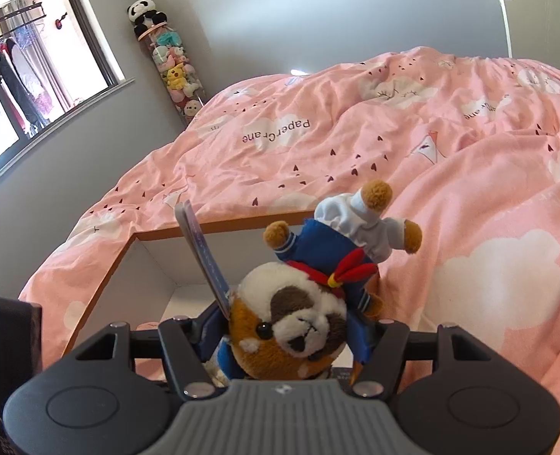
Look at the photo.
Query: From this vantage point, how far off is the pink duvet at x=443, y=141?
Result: Around 44.2 cm.
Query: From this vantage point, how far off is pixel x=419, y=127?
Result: Around 50.9 cm.
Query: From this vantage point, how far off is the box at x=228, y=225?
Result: Around 29.9 cm.
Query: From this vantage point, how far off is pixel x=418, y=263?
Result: Around 26.1 cm.
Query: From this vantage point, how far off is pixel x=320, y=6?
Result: Around 152.1 cm.
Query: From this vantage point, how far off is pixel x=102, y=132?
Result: Around 154.6 cm.
